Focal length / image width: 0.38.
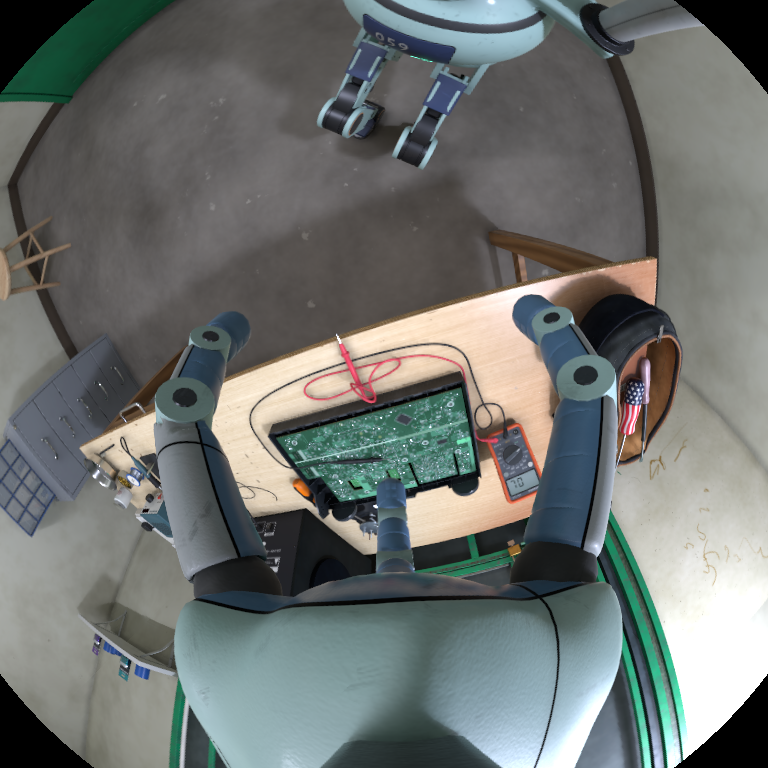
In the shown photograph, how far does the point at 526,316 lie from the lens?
4.04 inches

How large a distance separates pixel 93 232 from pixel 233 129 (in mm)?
954

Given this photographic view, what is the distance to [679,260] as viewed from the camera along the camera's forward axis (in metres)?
0.757

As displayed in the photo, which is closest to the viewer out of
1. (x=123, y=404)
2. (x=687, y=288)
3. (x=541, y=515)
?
(x=541, y=515)

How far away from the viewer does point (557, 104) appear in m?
0.635

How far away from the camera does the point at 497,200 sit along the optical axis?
0.916 m

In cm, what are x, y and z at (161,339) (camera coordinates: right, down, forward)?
(-115.4, -23.1, 118.4)

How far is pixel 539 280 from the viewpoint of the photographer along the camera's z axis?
0.376m

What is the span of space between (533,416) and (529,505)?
1.190 ft

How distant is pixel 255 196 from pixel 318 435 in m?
0.981

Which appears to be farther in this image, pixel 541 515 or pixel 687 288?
pixel 687 288

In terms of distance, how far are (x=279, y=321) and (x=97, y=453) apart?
2.957 ft

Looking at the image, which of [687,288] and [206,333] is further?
[687,288]

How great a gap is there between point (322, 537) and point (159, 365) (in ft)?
4.378

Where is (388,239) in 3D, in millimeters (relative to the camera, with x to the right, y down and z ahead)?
(17, -550, 1012)

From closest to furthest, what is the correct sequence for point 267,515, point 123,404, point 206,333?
1. point 206,333
2. point 267,515
3. point 123,404

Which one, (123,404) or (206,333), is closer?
(206,333)

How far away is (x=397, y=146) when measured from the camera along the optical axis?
0.524 meters

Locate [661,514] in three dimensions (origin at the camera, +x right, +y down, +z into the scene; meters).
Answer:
(0.971, 0.457, 0.605)

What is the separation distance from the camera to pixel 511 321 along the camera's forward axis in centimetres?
40.7

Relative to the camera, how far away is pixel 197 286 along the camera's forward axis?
1.060 m

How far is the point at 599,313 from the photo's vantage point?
33.8 cm

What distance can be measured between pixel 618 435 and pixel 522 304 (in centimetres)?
60.3
